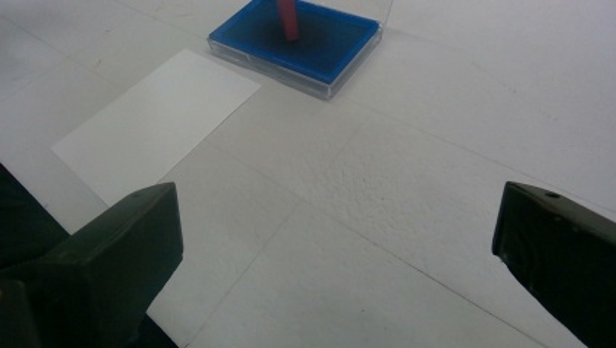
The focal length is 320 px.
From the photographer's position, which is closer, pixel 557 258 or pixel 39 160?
pixel 557 258

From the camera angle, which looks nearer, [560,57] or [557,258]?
[557,258]

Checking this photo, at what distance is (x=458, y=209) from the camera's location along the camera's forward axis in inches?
7.63

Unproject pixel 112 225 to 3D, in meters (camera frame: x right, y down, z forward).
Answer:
(-0.041, 0.011, 0.067)

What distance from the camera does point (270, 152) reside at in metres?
0.230

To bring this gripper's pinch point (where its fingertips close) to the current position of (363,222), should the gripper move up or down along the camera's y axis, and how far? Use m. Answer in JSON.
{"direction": "down", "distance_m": 0.024}

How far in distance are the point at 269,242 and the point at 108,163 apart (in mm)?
149

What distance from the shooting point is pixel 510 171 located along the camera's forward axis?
0.669 ft

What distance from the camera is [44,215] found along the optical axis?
22.3 cm

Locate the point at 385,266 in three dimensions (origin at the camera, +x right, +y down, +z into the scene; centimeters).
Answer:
(4.5, 5.3, 18.0)

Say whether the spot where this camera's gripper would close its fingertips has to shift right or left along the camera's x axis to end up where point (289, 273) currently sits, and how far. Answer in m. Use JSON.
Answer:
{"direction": "left", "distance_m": 0.019}

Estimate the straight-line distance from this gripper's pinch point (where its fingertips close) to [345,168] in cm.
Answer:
10.6

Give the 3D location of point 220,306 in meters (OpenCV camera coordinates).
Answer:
(-0.049, 0.075, 0.178)

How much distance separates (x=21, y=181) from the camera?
0.797 ft

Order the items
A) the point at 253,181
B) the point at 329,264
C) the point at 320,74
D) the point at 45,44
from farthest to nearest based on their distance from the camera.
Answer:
the point at 45,44, the point at 320,74, the point at 253,181, the point at 329,264

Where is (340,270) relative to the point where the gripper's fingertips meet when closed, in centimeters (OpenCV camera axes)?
(1.0, 4.9, 6.9)

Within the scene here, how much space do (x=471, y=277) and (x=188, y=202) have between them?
0.181 meters

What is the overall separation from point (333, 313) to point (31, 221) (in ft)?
0.713

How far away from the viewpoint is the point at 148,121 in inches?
10.35

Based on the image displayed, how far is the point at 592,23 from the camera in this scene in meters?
0.272

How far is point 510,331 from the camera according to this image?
0.515ft

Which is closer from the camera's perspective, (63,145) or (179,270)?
(179,270)

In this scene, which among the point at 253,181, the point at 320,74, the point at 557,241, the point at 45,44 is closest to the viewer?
the point at 557,241

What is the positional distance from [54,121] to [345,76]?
256 mm

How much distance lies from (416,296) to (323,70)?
0.174m

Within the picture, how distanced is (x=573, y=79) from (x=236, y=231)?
27.6 cm

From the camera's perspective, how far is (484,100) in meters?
0.237
